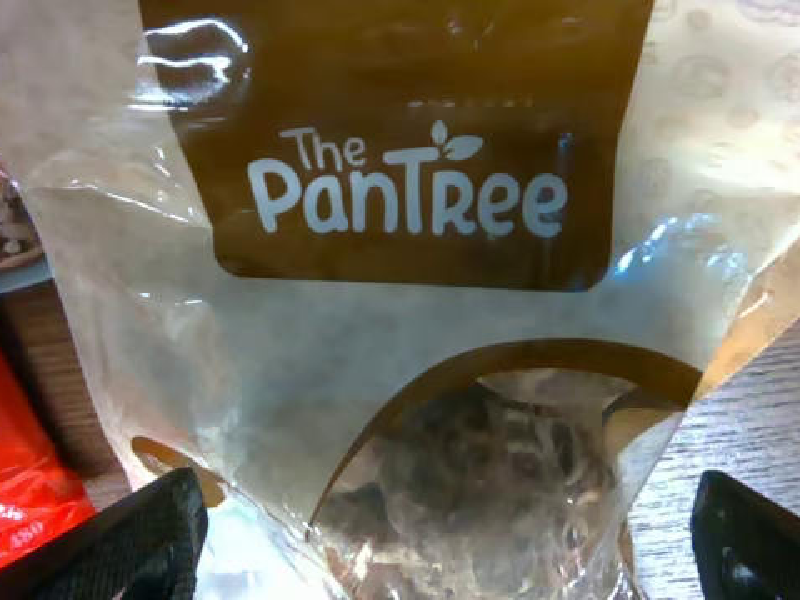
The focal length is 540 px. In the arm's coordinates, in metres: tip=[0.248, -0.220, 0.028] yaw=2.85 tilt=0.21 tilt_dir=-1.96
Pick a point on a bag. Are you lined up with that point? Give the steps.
Bag: at (419, 244)
Spot straight below the gripper: (449, 486)
Error right in the image ≈ -0.006 m
Error up in the image ≈ 0.044 m
Image right, in the arm's axes = (cos(yaw), sin(yaw)) = (cos(2.85), sin(2.85)) = (-0.958, 0.287)
Image up, in the arm's axes = (-sin(yaw), cos(yaw)) = (-0.287, -0.958)
Move = error right · image right + error up · image up = -0.006 · (-0.958, 0.287) + 0.044 · (-0.287, -0.958) = (-0.007, -0.044) m
New position = tip + move = (0.248, -0.220) + (-0.007, -0.044) = (0.241, -0.264) m
Distance to move = √((-0.007)² + (-0.044)²) = 0.045 m
Lined up (within 0.02 m)? 0.045 ≥ 0.02, so no
